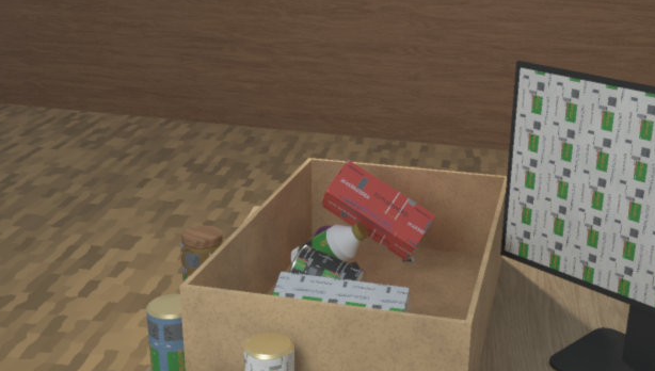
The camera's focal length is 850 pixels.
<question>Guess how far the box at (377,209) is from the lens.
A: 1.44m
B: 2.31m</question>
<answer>A</answer>
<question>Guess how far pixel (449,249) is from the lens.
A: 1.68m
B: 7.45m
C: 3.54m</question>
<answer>A</answer>
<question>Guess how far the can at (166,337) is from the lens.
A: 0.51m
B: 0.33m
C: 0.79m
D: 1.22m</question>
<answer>D</answer>
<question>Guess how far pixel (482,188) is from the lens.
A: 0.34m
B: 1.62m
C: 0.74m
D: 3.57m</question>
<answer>B</answer>
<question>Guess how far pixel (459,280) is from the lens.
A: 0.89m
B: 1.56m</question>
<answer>B</answer>
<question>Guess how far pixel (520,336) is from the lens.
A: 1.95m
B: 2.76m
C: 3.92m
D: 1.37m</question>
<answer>D</answer>
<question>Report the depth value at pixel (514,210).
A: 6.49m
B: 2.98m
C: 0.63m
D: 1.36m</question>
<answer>D</answer>
